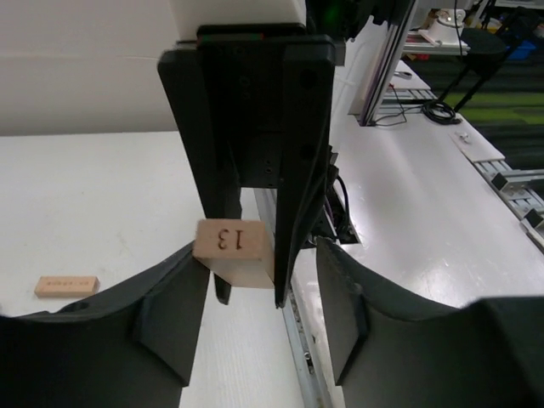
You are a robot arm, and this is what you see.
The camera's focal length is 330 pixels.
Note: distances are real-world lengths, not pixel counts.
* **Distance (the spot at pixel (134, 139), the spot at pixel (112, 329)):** 72.0 centimeters.
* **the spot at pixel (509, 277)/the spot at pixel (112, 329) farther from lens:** The spot at pixel (509, 277).
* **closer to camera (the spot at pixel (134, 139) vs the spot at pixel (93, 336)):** The spot at pixel (93, 336).
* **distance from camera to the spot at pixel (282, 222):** 16.1 centimeters.
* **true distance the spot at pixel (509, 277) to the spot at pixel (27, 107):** 99.5 centimeters.
